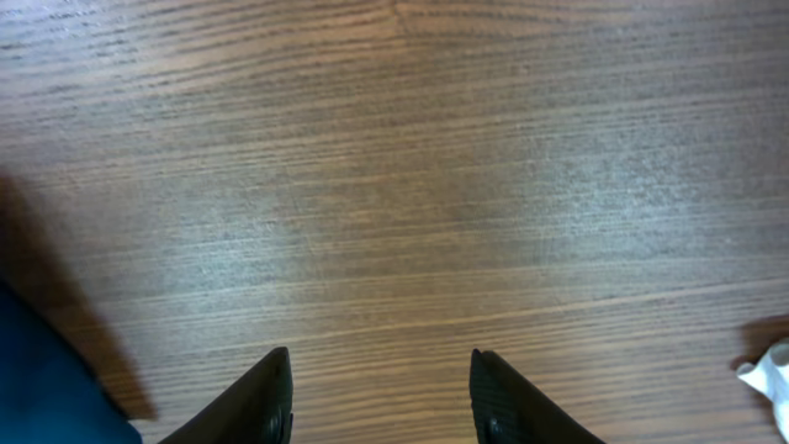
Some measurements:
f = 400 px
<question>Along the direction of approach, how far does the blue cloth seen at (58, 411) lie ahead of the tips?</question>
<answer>I'd say 51 mm.</answer>
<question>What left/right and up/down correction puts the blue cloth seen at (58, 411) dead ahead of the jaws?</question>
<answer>Move 147 mm left and 78 mm down.</answer>
